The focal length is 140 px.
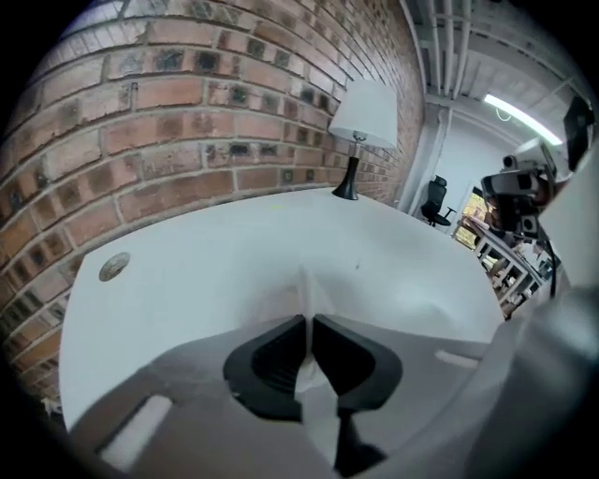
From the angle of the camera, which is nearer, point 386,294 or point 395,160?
point 386,294

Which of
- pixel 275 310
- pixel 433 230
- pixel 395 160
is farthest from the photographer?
pixel 395 160

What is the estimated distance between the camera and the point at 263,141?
280 mm

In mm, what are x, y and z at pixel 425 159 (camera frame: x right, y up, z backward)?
(2471, 1766, -2117)

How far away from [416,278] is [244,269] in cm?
23.5

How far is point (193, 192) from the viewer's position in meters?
0.23

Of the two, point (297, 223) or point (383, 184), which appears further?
point (383, 184)

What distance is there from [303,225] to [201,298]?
0.621 feet

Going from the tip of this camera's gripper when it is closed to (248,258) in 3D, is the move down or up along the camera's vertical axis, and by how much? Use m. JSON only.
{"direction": "up", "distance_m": 0.036}

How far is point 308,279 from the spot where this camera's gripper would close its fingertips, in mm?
46

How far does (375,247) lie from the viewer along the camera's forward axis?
22.8 centimetres

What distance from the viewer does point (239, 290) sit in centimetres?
12.8

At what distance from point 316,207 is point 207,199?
25.1cm

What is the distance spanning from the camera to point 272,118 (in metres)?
0.26

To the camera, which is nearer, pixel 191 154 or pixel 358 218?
pixel 191 154

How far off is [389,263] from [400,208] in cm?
351.3

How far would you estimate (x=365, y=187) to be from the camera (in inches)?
34.38

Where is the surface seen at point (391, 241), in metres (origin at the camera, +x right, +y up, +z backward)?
(0.171, 0.006, -0.254)

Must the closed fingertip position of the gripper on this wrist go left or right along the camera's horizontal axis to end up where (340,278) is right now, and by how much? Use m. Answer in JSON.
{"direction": "right", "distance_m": 0.033}

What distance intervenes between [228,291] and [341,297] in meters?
0.11

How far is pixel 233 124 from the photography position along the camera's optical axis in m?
0.21

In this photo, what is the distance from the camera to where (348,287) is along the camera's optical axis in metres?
0.15

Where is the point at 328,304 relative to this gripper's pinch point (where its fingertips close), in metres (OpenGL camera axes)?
(0.016, -0.007, -0.026)

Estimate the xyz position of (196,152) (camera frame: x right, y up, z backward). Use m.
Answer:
(-0.202, 0.171, -0.195)

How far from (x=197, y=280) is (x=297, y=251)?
0.409 ft

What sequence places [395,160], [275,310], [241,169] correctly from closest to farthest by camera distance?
[275,310]
[241,169]
[395,160]

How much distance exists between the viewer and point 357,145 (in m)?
0.39
